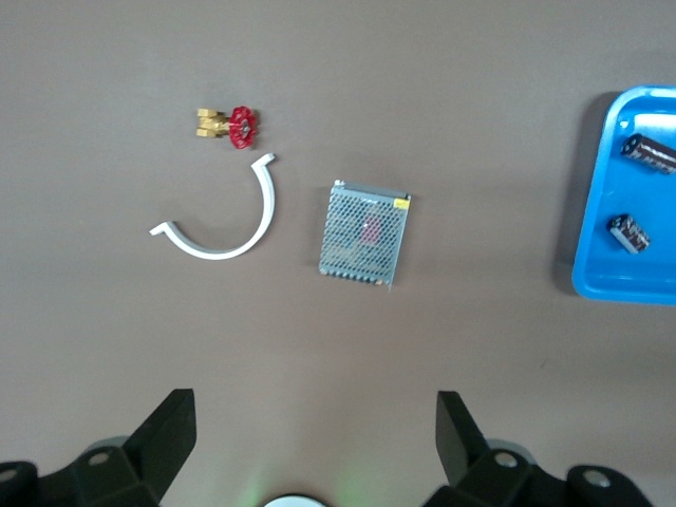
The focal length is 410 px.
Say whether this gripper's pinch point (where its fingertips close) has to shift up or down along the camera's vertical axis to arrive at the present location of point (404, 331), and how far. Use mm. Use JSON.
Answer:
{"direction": "down", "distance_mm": 45}

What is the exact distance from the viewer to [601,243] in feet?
1.784

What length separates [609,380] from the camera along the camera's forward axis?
0.599 meters

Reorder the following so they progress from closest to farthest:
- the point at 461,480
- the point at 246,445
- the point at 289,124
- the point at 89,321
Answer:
1. the point at 461,480
2. the point at 289,124
3. the point at 89,321
4. the point at 246,445

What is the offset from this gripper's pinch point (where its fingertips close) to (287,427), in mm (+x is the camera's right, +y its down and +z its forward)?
(-76, 210, 491)

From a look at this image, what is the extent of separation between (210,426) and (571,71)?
2.376 feet

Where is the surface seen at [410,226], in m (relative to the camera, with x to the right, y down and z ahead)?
(0.094, -0.043, 0.557)

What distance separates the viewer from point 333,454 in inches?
26.16

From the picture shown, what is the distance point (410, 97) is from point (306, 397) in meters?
0.460

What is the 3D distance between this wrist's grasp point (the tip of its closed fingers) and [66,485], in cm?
8.7

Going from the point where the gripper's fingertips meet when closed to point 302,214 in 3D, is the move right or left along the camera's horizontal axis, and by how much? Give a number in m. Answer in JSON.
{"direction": "left", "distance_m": 0.043}

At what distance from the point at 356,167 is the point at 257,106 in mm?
150

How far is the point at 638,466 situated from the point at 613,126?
0.525 metres

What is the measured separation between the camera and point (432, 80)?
1.663 ft

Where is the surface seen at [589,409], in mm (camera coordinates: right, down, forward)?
(376, 229, 613)

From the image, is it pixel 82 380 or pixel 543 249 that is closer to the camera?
pixel 543 249

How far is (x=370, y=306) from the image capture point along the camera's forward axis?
592 millimetres

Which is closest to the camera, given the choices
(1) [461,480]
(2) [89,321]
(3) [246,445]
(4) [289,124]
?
(1) [461,480]

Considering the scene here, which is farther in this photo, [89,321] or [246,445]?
[246,445]

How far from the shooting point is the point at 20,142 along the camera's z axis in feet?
1.833

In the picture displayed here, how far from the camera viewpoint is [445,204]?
0.546m

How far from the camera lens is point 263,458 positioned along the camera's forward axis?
0.675 metres

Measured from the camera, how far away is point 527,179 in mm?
531

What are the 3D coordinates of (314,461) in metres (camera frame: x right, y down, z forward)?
(-0.045, 0.334, 0.670)

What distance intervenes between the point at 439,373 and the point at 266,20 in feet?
1.757

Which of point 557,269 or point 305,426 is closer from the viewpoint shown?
point 557,269

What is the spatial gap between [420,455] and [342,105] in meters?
0.545
